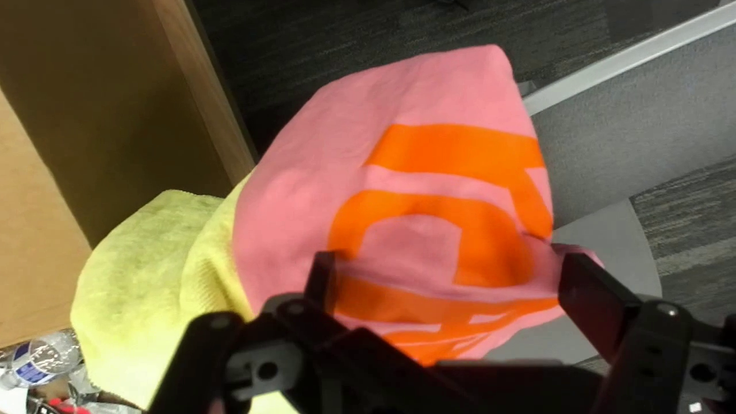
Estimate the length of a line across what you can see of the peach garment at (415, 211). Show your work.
Actual size ≈ 12.8 cm
Opposite edges: (233, 243), (549, 189)
Size in pixels = sqrt((549 - 233)^2 + (243 - 189)^2) = 321 px
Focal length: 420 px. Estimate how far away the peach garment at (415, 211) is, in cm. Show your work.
Distance = focal length * actual size / size in pixels = 420 * 12.8 / 321 = 16.7 cm
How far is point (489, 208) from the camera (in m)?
0.148
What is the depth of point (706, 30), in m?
0.163
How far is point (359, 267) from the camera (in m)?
0.153
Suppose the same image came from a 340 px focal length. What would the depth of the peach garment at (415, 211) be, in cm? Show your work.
Distance = focal length * actual size / size in pixels = 340 * 12.8 / 321 = 13.6 cm
